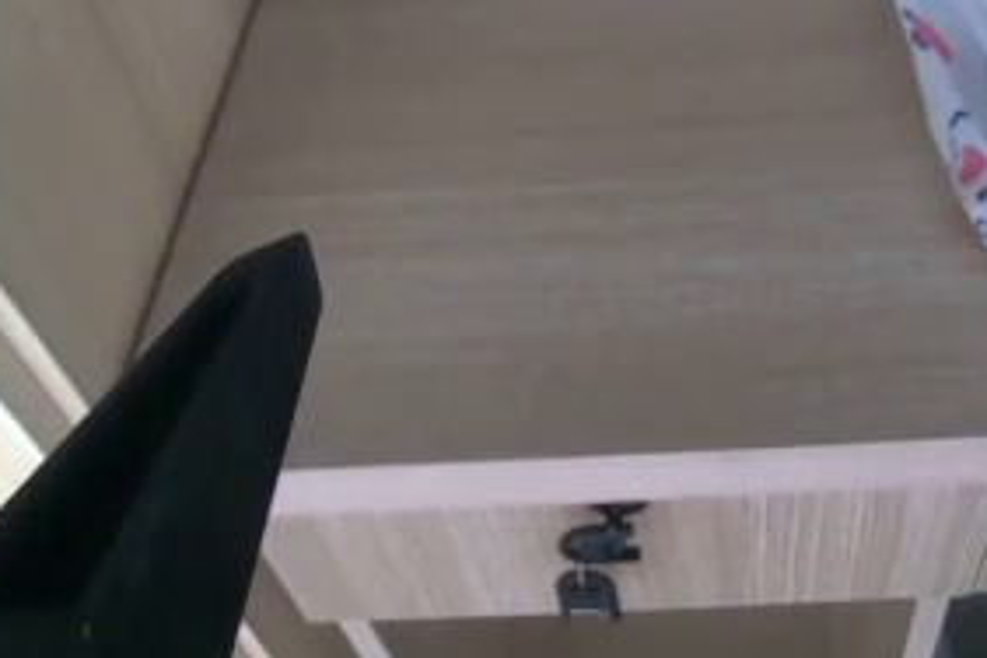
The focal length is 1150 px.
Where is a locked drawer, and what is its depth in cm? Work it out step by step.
Position in the image: (817, 544)
Opposite edges: (279, 572), (985, 541)
Size in pixels = sqrt((985 - 279)^2 + (572 - 541)^2) = 707 px
Real size: about 27.8 cm
Distance from the camera = focal length * real size / size in pixels = 1150 * 27.8 / 707 = 45.2 cm
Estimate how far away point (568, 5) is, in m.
0.517
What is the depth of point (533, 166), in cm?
45.6
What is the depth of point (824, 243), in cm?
42.2
